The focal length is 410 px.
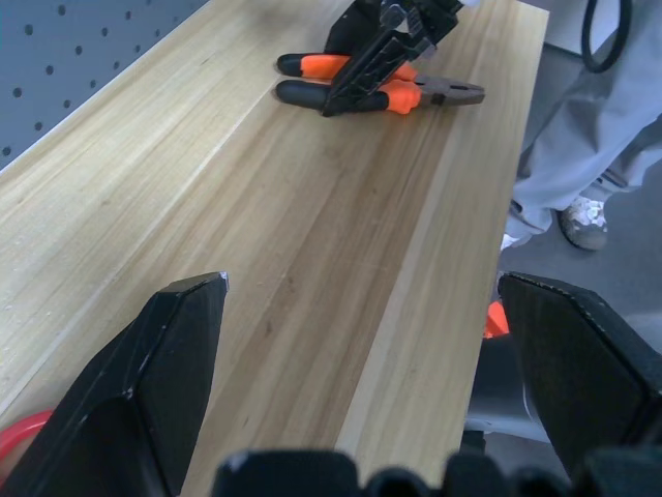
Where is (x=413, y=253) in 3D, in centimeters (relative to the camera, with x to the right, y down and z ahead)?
(4.9, 0.2, 24.0)

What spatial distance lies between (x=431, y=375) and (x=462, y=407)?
0.02 metres

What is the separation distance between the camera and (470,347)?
21.6 cm

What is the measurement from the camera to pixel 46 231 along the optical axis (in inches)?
8.48

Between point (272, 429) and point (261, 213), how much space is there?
11.8cm

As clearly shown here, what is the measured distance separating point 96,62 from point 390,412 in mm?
279

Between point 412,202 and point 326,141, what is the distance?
72 millimetres

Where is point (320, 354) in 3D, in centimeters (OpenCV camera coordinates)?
(-0.5, 5.2, 20.2)

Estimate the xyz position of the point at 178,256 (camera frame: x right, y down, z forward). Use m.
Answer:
(-0.081, 0.003, 0.219)

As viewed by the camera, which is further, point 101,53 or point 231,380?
point 101,53

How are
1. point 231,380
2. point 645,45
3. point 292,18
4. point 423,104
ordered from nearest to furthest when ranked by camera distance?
point 231,380 < point 423,104 < point 292,18 < point 645,45

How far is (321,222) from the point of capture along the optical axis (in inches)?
9.54

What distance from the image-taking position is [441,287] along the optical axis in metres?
0.23

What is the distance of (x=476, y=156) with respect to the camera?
28.8cm

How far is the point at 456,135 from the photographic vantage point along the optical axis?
297mm

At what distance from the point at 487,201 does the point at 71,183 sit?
0.839ft

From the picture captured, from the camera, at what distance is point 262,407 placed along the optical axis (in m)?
0.19

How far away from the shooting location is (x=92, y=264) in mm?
210

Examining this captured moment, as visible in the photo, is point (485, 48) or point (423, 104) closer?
point (423, 104)

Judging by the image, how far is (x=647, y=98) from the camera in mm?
674

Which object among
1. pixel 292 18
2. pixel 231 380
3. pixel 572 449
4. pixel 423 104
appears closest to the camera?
pixel 572 449

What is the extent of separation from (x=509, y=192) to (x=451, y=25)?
11.3 cm

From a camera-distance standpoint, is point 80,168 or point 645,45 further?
point 645,45
